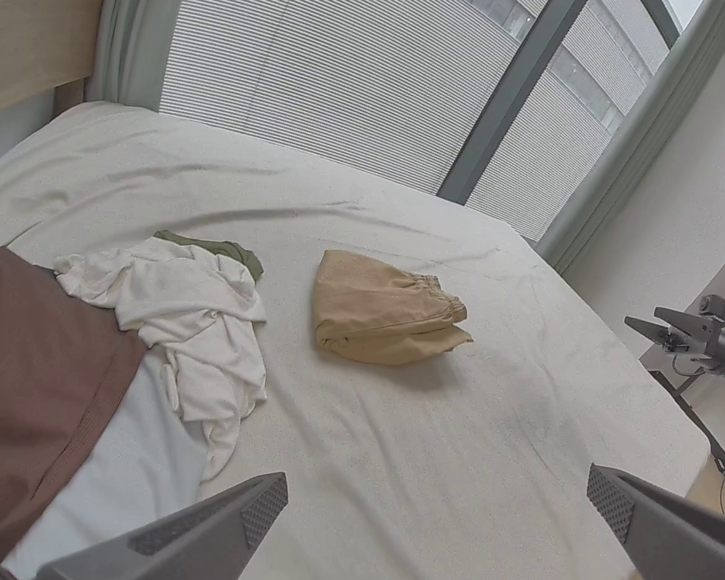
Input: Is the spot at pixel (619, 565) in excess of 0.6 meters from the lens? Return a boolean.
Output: False
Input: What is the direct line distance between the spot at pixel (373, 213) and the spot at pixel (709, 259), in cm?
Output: Roughly 189.8 centimeters.
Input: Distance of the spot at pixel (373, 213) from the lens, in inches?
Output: Roughly 35.9 inches.
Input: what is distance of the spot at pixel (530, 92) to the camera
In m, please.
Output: Roughly 1.199 meters.
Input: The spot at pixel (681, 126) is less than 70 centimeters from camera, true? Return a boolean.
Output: False
